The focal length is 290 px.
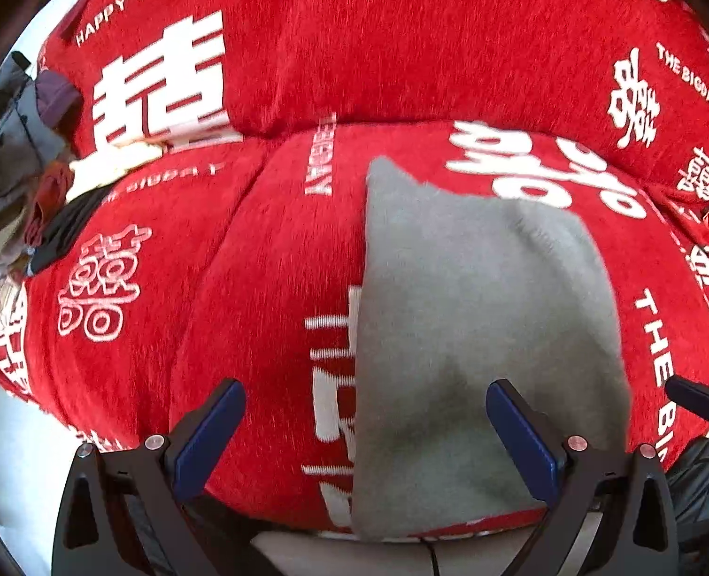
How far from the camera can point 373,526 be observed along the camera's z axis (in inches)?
5.02

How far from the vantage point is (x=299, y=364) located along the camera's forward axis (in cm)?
21.3

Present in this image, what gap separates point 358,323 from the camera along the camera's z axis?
0.18 metres

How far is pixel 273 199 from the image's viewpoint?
0.33m

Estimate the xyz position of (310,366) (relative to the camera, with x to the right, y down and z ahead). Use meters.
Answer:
(-0.033, 0.059, 0.211)

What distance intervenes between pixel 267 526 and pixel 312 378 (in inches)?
7.13

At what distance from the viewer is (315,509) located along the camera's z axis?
0.592 ft

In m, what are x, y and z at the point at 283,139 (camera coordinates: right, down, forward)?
(-0.128, -0.266, 0.462)

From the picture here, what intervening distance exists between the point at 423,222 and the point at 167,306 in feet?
0.89

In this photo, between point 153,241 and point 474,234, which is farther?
point 153,241

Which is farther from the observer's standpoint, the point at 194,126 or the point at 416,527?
the point at 194,126

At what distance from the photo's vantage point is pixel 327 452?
0.607 feet

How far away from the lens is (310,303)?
236mm

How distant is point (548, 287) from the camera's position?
171mm

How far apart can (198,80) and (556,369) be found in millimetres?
606

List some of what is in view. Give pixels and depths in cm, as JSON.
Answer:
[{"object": "red sofa cushion", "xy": [249, 277], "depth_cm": 26.6}]

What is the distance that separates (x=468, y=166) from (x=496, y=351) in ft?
0.90

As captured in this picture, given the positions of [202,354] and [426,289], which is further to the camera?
[202,354]
